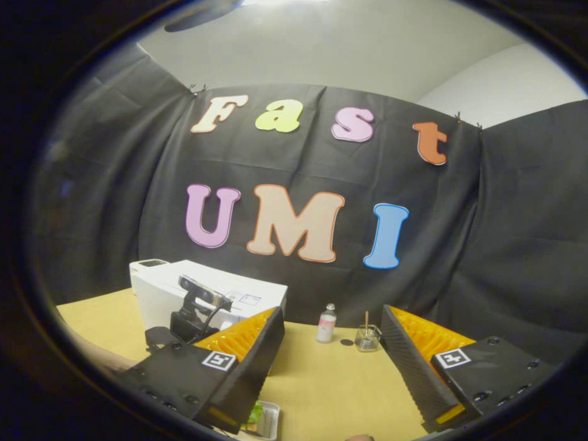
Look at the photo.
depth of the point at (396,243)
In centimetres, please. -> It's roughly 75.3 cm from the lens.
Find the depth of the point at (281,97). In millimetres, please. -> 922 mm.
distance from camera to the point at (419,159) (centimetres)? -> 76.2 cm, roughly.
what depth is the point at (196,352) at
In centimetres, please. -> The point at (196,352) sits about 6.9 cm away.
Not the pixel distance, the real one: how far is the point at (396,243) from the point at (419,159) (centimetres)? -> It's about 46.7 cm.
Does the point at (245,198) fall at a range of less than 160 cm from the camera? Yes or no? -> yes
